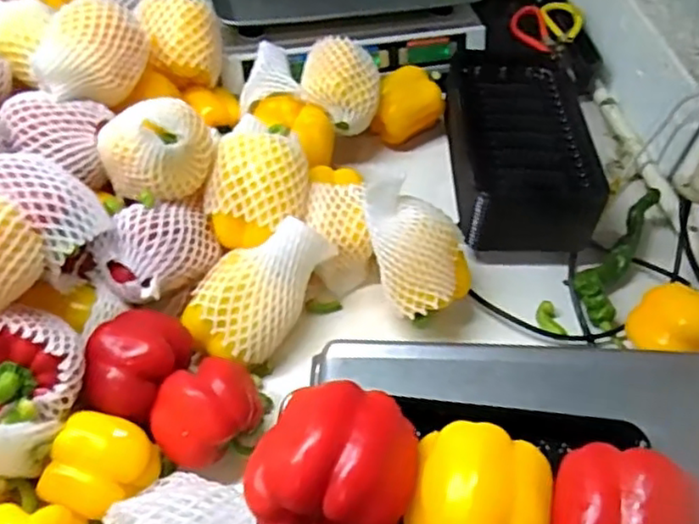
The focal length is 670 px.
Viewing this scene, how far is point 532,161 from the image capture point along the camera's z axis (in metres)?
0.702

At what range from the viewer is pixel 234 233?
0.624m

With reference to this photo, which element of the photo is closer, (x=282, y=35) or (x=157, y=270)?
(x=157, y=270)

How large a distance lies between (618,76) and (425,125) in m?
0.277

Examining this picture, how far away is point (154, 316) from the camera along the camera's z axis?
0.572m

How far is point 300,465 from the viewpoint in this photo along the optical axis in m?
0.356

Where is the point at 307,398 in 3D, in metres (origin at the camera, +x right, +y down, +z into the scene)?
(-0.024, 0.079, 0.385)

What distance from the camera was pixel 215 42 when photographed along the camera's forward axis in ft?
2.425

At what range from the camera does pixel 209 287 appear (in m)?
0.598

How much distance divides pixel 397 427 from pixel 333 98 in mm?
443

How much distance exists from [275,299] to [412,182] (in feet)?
0.866

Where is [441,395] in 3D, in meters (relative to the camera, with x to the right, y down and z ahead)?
(0.066, 0.095, 0.473)

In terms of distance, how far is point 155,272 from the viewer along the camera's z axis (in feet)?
1.891

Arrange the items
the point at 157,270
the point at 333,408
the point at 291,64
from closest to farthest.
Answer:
the point at 333,408
the point at 157,270
the point at 291,64

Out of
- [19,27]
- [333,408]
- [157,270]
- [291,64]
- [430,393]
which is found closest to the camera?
[333,408]

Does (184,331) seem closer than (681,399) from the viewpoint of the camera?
No

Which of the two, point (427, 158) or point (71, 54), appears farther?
point (427, 158)

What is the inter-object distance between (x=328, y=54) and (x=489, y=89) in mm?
199

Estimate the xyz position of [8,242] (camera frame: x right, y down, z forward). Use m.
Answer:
(-0.244, -0.014, 0.488)

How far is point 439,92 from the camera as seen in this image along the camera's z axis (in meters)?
0.796

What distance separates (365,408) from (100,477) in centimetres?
23.3

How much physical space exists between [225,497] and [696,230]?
1.917 ft

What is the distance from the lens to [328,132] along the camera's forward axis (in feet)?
2.398
